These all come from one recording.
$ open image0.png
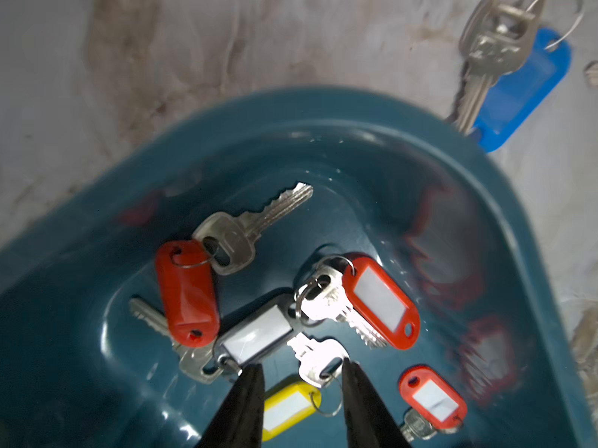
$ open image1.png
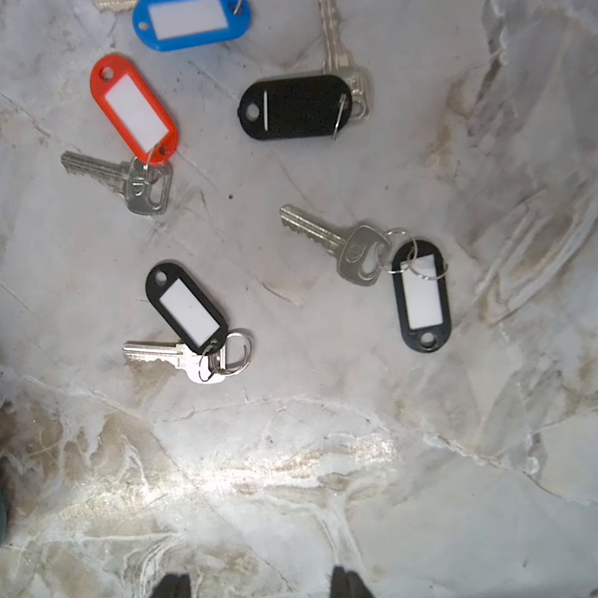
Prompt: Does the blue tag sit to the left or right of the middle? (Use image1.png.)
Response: left

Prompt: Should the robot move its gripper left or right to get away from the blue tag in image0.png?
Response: left

